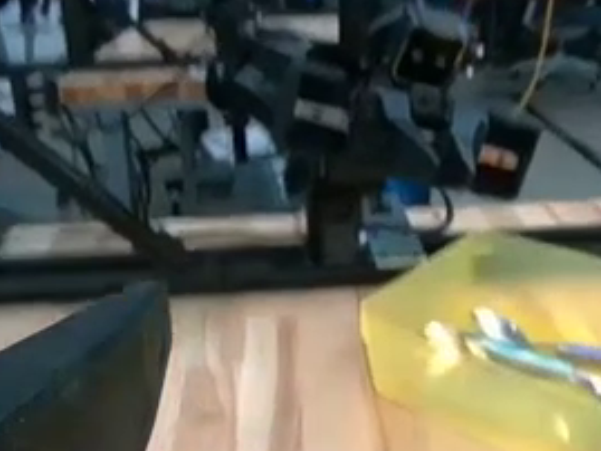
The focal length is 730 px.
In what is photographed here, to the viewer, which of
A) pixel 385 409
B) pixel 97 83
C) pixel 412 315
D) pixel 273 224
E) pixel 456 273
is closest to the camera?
pixel 385 409

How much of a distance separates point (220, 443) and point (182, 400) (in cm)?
5.8

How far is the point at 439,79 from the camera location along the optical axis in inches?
19.84

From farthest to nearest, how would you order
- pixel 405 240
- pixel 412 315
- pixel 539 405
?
pixel 405 240, pixel 412 315, pixel 539 405

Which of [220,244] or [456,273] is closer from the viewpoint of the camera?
[456,273]

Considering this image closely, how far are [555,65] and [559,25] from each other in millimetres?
288

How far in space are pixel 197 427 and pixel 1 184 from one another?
2501 mm

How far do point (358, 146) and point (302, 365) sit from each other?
7.51 inches

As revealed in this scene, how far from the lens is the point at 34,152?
63.7cm

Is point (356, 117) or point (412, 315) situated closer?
point (356, 117)

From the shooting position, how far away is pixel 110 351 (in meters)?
0.090

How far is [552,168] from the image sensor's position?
11.346ft

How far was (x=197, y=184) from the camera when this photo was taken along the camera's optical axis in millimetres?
2755

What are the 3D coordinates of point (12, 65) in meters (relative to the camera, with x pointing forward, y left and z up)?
(1.831, 0.692, 0.389)

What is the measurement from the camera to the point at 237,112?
832 mm

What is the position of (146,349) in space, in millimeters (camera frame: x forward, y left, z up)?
(101, 20, -16)

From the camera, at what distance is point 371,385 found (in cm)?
54.4

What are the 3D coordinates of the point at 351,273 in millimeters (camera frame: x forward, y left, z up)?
(686, -50, -44)

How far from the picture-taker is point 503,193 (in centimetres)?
52.0

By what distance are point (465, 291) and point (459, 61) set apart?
215 mm

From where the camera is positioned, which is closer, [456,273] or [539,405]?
[539,405]

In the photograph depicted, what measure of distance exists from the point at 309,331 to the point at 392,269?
10.8 cm

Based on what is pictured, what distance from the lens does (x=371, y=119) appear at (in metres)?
0.472
